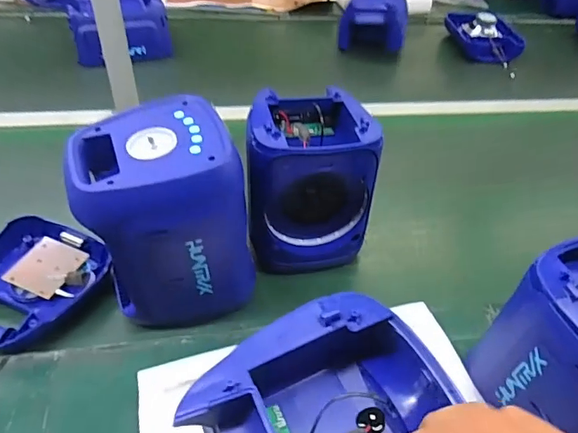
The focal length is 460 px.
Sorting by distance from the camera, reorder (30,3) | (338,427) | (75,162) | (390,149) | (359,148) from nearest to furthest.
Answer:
(338,427), (75,162), (359,148), (30,3), (390,149)

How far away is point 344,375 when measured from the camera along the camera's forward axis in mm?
366

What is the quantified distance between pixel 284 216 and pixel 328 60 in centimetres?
83.6

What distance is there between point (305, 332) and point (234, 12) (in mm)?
1242

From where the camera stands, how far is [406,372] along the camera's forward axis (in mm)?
356

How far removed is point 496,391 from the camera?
0.474 m

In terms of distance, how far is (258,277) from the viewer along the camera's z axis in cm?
69.0

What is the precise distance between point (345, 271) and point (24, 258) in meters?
0.458

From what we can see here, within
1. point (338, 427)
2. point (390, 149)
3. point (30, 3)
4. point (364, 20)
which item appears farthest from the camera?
point (390, 149)

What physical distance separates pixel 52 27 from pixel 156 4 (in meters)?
0.340

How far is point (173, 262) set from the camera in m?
0.510

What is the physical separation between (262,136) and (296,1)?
113.6cm

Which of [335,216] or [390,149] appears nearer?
[335,216]

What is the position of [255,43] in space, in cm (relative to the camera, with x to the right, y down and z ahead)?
(-9.5, -49.5, 130.5)

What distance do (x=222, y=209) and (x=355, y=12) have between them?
0.927 meters

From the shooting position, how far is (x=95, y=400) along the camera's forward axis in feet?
1.733

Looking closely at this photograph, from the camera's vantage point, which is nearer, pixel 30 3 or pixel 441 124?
pixel 30 3

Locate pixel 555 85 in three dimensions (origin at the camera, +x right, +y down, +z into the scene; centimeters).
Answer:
(94.0, -46.4, 155.2)

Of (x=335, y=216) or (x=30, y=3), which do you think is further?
(x=30, y=3)

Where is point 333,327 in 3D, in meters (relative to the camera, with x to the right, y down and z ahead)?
(0.033, 0.082, 0.338)

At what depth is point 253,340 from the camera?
0.332 m

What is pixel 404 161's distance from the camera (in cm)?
187.2

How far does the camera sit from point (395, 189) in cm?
191.9
